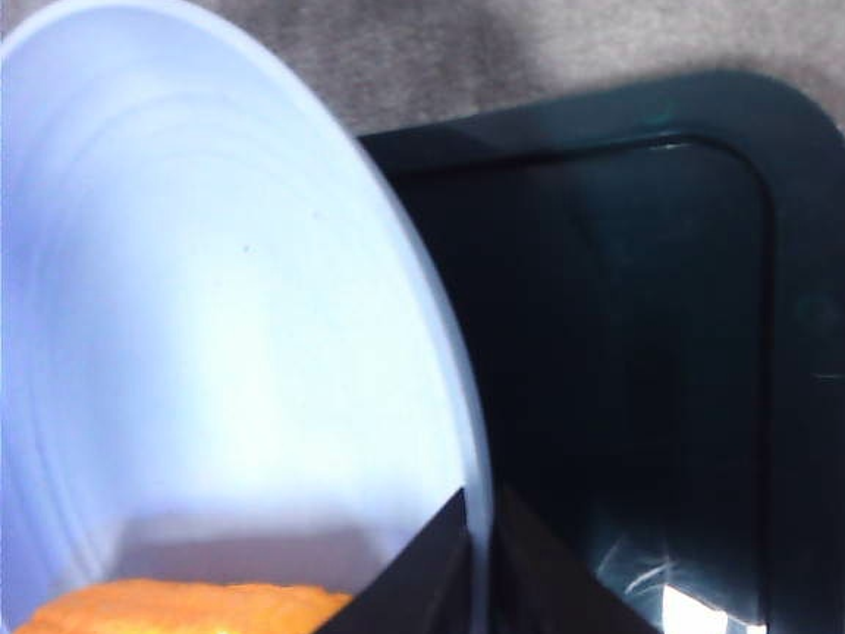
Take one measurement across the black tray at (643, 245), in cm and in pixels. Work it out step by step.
Physical size ≈ 9.5 cm
Opposite edges: (597, 95), (693, 596)
Size in the image = √((693 − 597)² + (596 − 95)²) = 510 px
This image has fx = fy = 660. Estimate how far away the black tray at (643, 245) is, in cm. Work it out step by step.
Depth = focal length × physical size / size in the image = 660 × 9.5 / 510 = 12.3 cm
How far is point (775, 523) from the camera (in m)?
0.115
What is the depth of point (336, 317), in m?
0.145
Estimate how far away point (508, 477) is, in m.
0.143
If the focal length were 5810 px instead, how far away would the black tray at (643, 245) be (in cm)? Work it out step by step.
Depth = focal length × physical size / size in the image = 5810 × 9.5 / 510 = 108.2 cm
